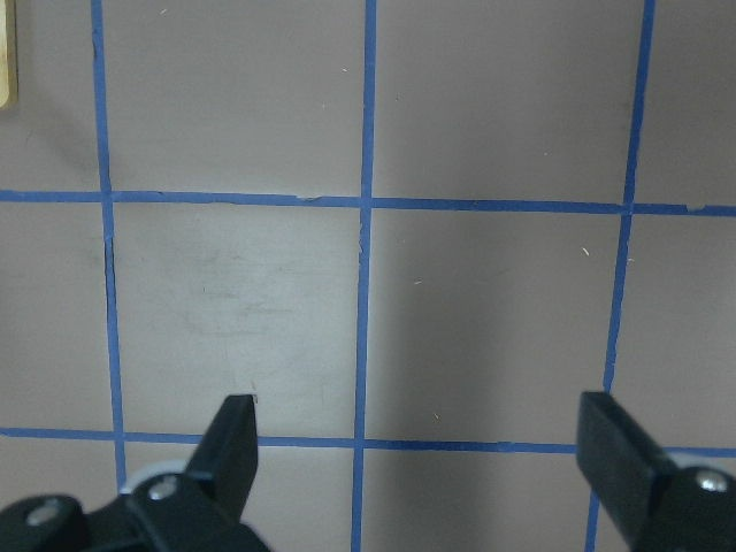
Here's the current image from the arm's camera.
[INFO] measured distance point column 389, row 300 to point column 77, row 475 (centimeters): 36.0
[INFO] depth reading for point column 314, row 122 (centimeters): 47.8
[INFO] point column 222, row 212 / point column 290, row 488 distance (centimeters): 28.0
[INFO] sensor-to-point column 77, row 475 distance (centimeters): 53.7
